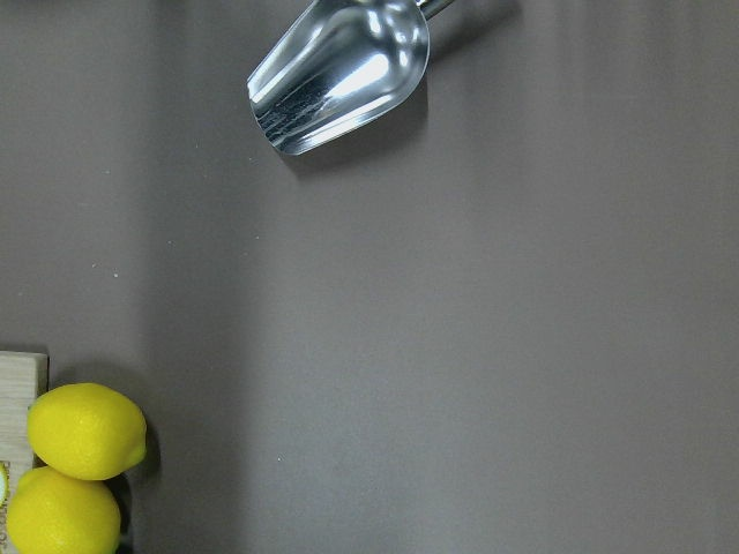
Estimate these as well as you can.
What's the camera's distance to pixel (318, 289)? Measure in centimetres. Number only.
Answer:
43
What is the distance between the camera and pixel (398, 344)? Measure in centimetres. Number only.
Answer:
43
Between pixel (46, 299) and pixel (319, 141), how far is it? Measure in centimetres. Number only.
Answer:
26
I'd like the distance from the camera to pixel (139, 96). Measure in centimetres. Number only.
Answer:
43
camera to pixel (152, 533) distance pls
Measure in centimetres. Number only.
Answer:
44
